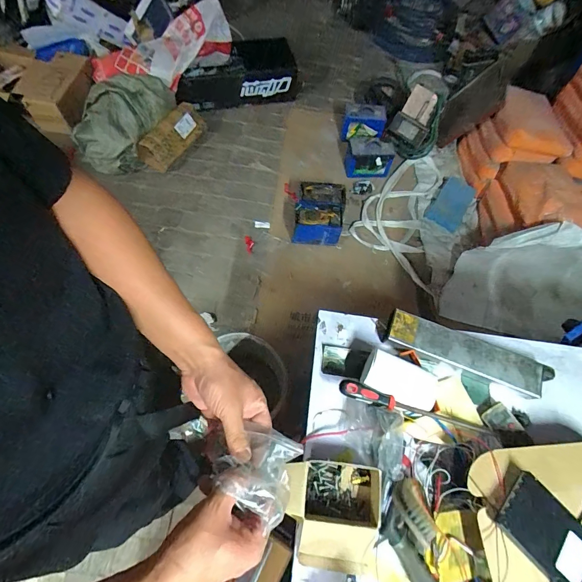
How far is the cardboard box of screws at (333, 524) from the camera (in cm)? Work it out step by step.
Opposite edges: (335, 461), (335, 572)
Actual size ≈ 18.6 cm
Size in the image = 572 - 461 = 111 px
Focal length ≈ 340 px
Depth = focal length * actual size / size in the image = 340 * 18.6 / 111 = 57.0 cm
